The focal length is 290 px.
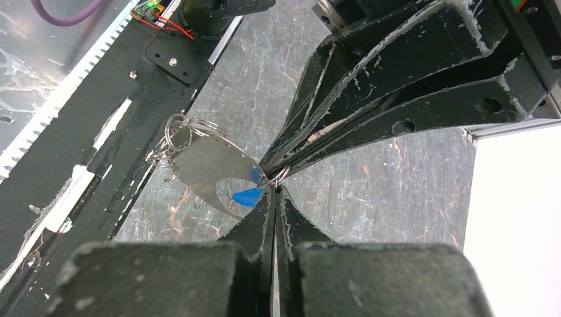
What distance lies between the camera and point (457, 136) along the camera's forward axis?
0.74 metres

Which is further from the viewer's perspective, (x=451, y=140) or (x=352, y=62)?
(x=451, y=140)

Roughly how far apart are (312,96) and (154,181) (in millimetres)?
274

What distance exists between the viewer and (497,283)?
0.62 meters

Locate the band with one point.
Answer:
(205, 169)

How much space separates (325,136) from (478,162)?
33.12 inches

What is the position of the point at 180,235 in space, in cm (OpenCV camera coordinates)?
(-12.5, 9.6, 36.0)

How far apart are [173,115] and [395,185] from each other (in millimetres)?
446

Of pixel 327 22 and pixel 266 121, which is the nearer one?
pixel 327 22

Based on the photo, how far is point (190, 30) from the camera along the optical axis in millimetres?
390

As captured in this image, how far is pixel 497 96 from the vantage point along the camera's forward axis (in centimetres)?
9.1

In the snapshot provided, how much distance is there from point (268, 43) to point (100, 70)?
253 mm

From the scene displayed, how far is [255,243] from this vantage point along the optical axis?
7.6 centimetres

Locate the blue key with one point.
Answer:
(247,196)

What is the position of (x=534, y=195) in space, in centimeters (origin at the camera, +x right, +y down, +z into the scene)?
(58.3, 8.3, 64.8)

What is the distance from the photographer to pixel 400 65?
0.10m

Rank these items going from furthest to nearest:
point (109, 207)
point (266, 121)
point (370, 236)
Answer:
1. point (370, 236)
2. point (266, 121)
3. point (109, 207)

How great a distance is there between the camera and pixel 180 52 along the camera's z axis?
15.18 inches

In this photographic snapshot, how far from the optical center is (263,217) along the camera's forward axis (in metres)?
0.10
